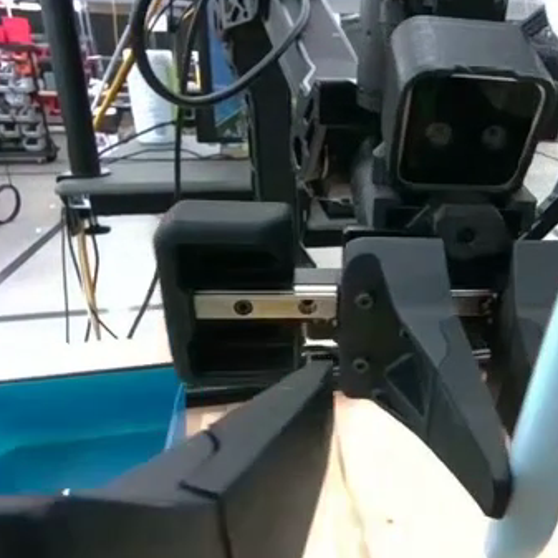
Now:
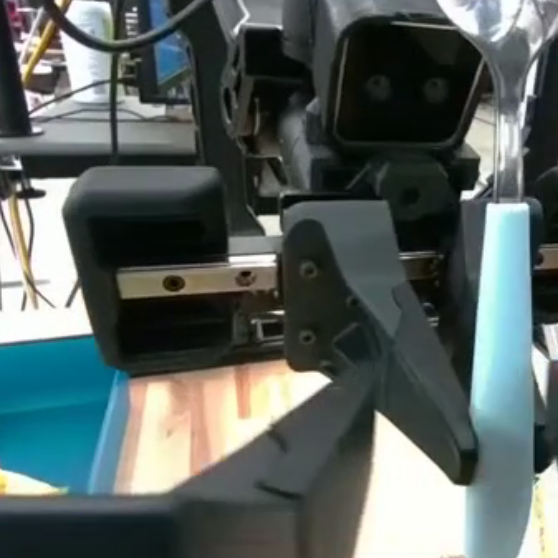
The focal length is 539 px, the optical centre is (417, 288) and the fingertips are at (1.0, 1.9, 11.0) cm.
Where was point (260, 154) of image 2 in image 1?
[329, 196]
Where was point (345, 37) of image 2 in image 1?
[408, 89]
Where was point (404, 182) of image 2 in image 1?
[460, 223]
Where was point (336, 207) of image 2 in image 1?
[393, 243]
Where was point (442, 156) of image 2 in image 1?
[499, 199]
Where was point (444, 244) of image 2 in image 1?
[498, 283]
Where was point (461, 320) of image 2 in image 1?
[510, 358]
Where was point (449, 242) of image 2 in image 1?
[502, 281]
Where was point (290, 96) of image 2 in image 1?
[361, 143]
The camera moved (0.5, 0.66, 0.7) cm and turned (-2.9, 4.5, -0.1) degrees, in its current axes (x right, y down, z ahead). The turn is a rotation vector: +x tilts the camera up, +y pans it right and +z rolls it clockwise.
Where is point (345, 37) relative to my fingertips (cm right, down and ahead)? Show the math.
Match in image 1: (408, 89)
Lens distortion: small
Corrected for the turn = (408, 89) rotated by (2.9, -4.5, 0.1) degrees = (365, 56)
Shift in x = 365 - 345 = 20 px
Pixels from centre = 365 - 417 = -52 px
Depth = (focal length × move right - pixels from centre × move ahead) / shift = (539 × 0.5 - (-52) × 0.7) / 20 = (269.5 - (-36.4)) / 20 = 305.9 / 20 = 15.3 cm
Right of the camera = (x - centre x) × depth / focal length = (345 - 417) × 15.3 / 539 = -2.0 cm
Down from the camera = (y - centre y) × depth / focal length = (37 - 288) × 15.3 / 539 = -7.1 cm
From the fingertips = (right, down, depth) - fingertips = (-2.0, -7.1, 15.3) - (1.0, 1.9, 11.0) = (-3.0, -9.0, 4.3) cm
Between the fingers? no
